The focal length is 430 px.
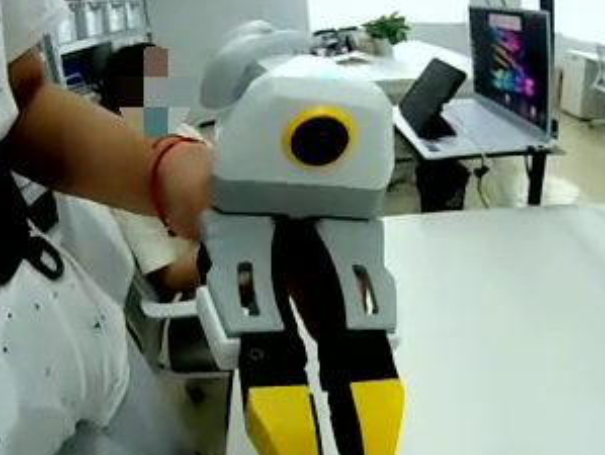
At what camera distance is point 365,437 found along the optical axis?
130mm

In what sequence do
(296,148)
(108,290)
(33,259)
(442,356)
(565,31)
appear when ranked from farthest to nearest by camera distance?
1. (565,31)
2. (108,290)
3. (442,356)
4. (33,259)
5. (296,148)

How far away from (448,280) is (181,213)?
404 mm

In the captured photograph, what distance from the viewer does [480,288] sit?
0.52m

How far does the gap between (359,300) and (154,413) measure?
27.6cm

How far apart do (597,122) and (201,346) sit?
421.5 centimetres

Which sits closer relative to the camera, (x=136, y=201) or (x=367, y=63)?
(x=136, y=201)

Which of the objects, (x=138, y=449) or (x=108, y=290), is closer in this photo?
(x=138, y=449)

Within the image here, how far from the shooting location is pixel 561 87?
12.631 feet

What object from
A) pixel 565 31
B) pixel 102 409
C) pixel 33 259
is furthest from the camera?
pixel 565 31

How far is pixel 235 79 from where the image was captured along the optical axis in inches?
6.89

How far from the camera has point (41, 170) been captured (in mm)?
316

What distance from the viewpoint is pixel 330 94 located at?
0.514 ft

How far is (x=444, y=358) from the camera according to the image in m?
0.43

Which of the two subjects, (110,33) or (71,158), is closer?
(71,158)

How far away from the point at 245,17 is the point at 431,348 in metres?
4.24

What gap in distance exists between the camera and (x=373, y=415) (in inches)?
5.34

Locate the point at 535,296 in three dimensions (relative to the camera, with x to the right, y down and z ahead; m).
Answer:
(0.301, 0.081, 0.494)

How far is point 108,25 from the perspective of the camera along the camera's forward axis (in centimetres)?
213.2

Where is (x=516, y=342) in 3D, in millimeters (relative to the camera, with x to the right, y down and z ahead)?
(243, 125, 431)

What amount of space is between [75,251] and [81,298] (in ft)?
2.01

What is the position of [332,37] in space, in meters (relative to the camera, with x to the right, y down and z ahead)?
(0.222, -1.616, 3.372)

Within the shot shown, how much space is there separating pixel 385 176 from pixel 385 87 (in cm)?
190.9
